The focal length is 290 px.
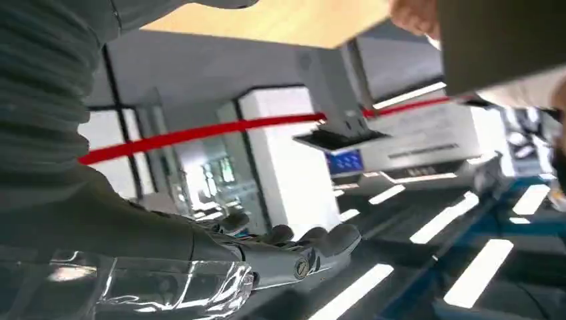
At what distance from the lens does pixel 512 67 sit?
22.7cm

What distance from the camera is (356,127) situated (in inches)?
60.41

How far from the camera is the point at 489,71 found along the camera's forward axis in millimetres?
239

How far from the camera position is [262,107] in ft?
11.762

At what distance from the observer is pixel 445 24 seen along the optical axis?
27.4 cm

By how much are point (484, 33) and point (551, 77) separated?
0.582m

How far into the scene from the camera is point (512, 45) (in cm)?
22.9

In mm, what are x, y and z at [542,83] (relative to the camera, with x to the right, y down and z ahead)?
(589, -180, 651)

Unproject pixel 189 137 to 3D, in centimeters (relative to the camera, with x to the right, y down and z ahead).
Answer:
(-37.6, -10.1, 116.3)

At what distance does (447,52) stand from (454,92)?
0.136 feet

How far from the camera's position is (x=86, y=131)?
282.6 cm

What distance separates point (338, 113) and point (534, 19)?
1287 millimetres

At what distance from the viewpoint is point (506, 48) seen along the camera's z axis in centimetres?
23.2

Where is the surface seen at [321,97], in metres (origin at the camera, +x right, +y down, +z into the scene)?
(0.204, -0.346, 1.548)

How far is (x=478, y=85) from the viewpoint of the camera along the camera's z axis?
0.245 metres
